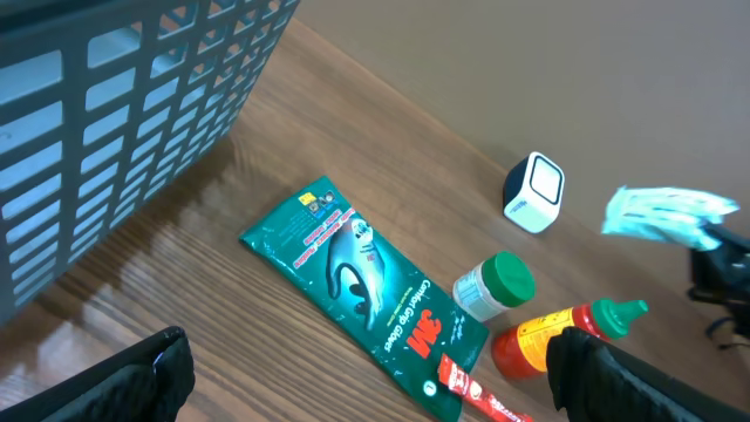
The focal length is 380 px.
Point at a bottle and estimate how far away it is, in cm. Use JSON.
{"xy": [496, 287], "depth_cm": 44.4}
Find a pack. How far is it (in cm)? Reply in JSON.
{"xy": [313, 238], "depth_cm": 41.2}
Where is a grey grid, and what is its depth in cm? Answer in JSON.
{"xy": [212, 27], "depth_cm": 22.8}
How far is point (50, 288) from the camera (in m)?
0.28
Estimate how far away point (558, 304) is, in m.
0.62
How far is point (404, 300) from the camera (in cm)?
43.6
